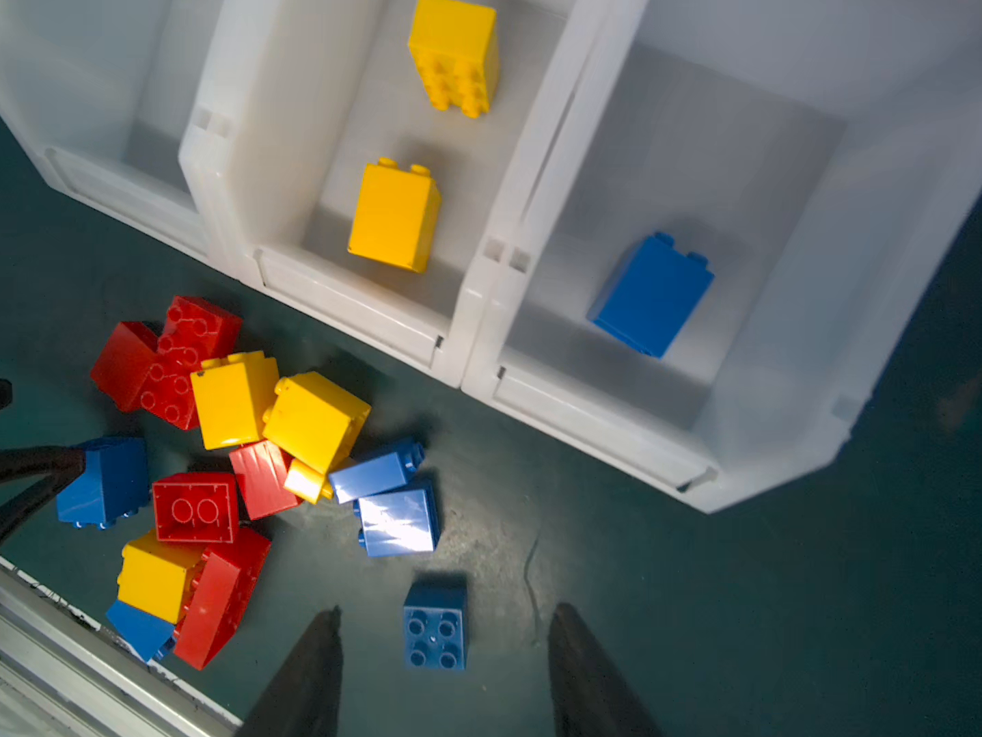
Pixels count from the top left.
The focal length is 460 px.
Drawing a vertical line through the glossy blue brick located at (385,469), how many of the yellow brick located at (234,383) and the glossy blue brick located at (385,469) lie strictly to its right in the picture: one or none? -> none
After a horizontal mirror of the image, is the yellow brick located at (234,383) found to the left or right of the glossy blue brick located at (385,469)? -> right
Should I tell a person facing the camera to turn to their right from the blue lego located at (658,284) to find the yellow lego located at (398,204)? -> yes
If the blue lego located at (658,284) slides right in the image, does the sideways gap between it and the yellow lego located at (398,204) get smaller? -> no
